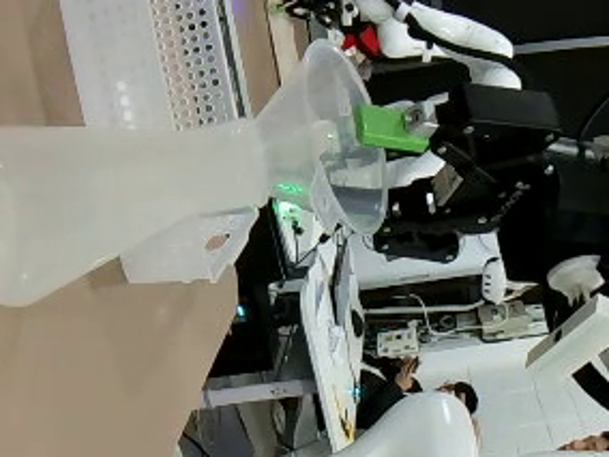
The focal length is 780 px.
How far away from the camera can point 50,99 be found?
1.776ft

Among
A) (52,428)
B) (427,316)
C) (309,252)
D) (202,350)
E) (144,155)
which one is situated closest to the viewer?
(144,155)

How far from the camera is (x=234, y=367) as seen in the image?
2.959 m

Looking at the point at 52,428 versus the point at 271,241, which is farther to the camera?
the point at 271,241

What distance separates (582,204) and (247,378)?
2.175m

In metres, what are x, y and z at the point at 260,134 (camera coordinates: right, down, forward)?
(-0.023, -0.049, 0.400)

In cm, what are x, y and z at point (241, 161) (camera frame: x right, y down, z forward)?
(-3.3, -3.4, 39.7)

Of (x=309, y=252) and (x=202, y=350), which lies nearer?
(x=202, y=350)

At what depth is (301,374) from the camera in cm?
231.7

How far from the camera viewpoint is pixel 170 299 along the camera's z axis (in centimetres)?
72.7

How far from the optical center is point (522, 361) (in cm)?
476.2

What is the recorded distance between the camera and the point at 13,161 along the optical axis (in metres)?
0.417

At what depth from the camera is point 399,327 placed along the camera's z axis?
5.141 metres

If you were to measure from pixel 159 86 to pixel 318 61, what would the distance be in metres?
0.212

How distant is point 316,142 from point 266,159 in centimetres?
2.9

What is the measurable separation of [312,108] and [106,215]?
12.3cm

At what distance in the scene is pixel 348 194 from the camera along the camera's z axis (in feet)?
1.382
